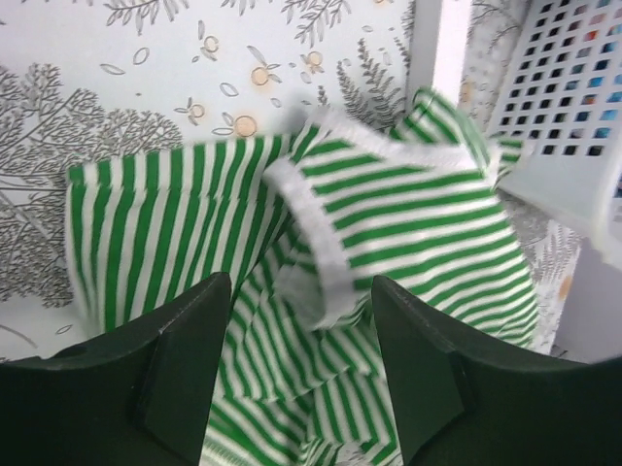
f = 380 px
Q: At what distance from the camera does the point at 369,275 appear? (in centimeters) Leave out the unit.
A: 16.5
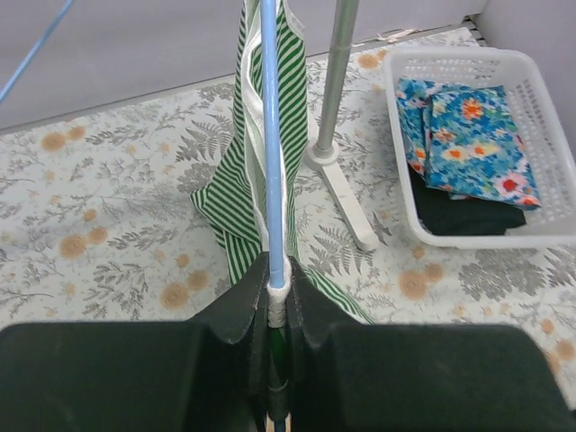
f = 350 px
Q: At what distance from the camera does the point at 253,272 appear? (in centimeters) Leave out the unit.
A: 11.8
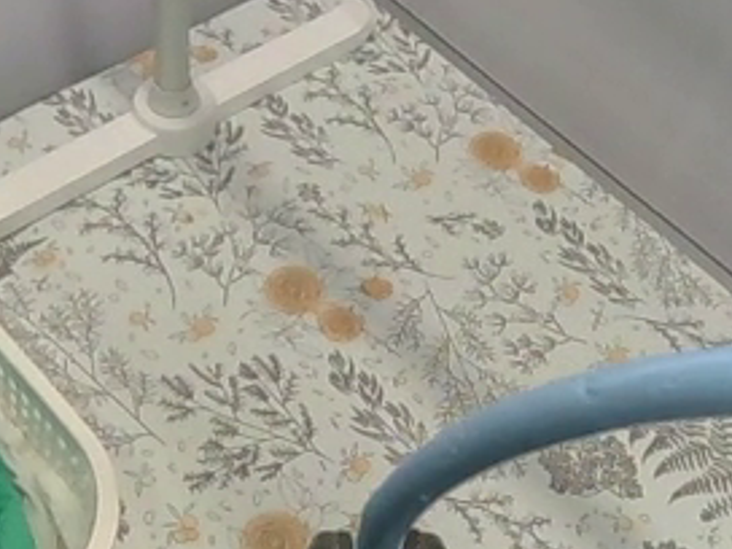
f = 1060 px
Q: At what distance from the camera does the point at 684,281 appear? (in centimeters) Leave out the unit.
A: 74.7
